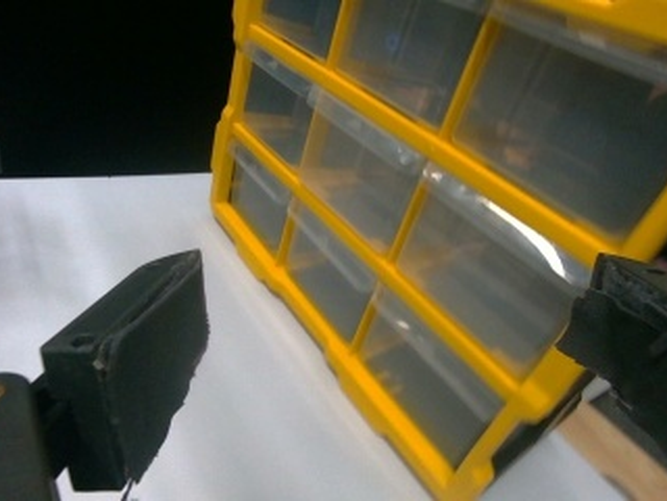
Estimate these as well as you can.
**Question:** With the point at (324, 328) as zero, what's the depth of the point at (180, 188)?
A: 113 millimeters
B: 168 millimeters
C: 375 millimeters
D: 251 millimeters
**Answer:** B

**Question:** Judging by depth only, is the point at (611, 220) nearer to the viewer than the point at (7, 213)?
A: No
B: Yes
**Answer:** B

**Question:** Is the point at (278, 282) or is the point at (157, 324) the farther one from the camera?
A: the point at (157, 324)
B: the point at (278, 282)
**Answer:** B

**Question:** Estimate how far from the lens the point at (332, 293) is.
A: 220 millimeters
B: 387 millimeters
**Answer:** B

